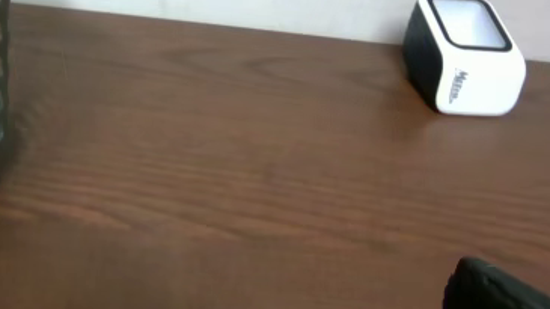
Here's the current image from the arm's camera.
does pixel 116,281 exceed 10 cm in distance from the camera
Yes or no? Yes.
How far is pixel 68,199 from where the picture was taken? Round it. 32 cm.
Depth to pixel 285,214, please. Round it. 35 cm.
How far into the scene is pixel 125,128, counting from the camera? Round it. 40 cm.
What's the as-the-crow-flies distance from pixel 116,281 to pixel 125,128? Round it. 15 cm.
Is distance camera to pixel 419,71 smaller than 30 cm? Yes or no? No.
